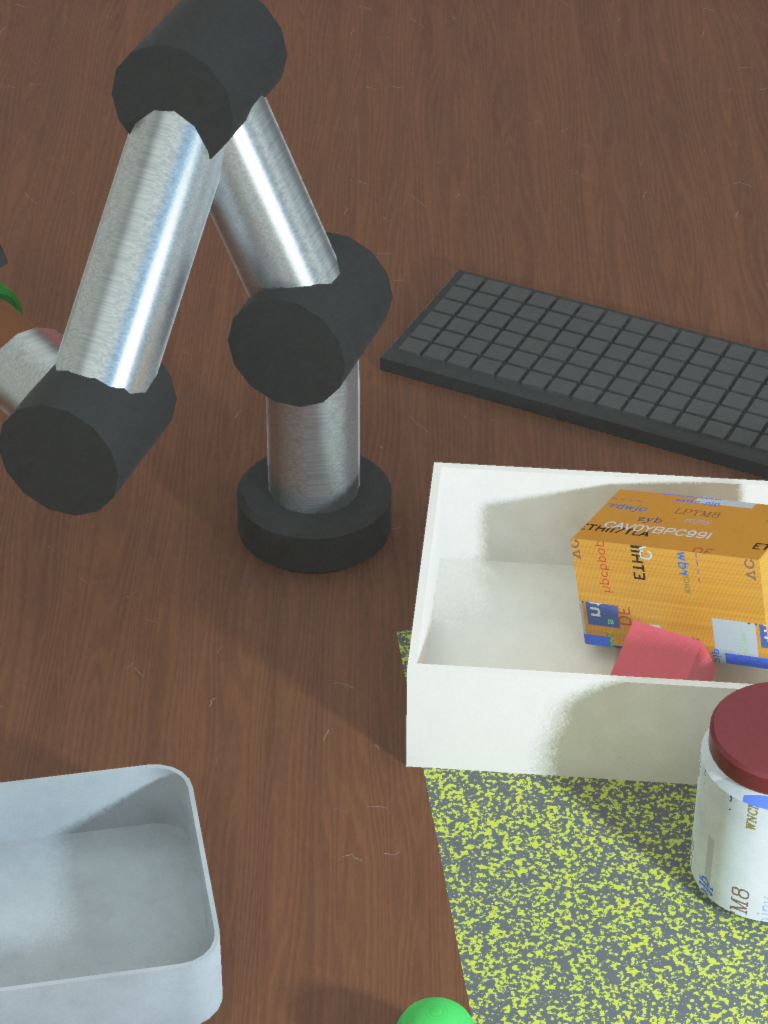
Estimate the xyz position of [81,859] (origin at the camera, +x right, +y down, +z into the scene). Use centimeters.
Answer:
(-16.9, 19.5, 150.0)

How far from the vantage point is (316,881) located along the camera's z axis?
1491mm

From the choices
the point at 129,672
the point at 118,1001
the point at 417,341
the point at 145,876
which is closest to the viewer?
the point at 118,1001

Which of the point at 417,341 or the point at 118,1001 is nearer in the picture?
the point at 118,1001

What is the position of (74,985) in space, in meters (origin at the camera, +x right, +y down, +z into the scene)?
(-0.158, 0.242, 1.371)

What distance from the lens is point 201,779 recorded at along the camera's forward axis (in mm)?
1557

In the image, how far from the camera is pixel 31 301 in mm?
1967

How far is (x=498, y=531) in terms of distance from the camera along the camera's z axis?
1.702 metres

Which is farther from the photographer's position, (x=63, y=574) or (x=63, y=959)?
(x=63, y=574)

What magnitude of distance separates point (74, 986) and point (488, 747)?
0.995 ft

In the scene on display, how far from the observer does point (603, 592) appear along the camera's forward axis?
63.62 inches

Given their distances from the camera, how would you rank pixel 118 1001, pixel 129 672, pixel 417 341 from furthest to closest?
pixel 417 341, pixel 129 672, pixel 118 1001

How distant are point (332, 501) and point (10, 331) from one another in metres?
0.233

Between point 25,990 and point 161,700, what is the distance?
0.928ft

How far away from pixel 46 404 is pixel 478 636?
0.315m

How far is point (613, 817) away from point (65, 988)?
1.124 feet

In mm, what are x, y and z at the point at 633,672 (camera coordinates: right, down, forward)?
(145, 93, 1555)

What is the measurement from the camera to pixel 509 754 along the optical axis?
5.098 ft

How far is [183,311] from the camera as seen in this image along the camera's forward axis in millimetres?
1957

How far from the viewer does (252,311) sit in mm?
1609

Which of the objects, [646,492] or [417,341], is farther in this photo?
[417,341]

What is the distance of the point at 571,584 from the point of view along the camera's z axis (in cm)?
169.8

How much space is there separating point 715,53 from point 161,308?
87.7 cm
